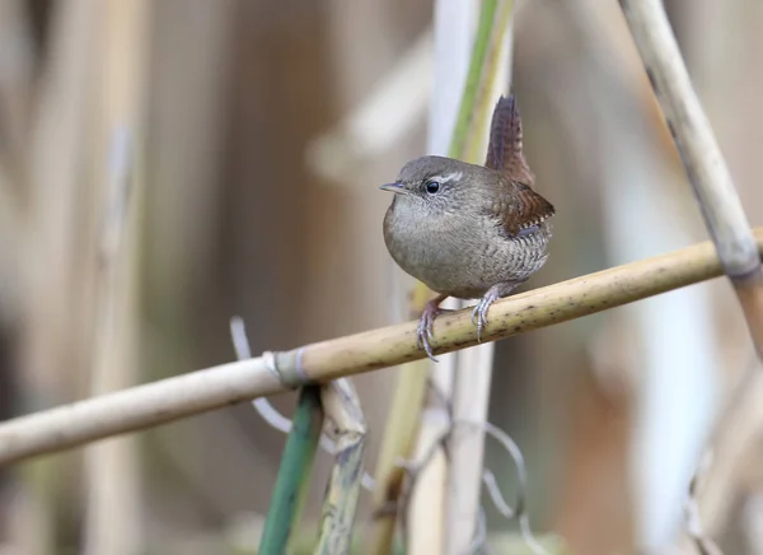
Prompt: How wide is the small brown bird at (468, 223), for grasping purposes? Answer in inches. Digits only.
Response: 2.3

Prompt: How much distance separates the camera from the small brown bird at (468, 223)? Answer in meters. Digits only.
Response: 0.463

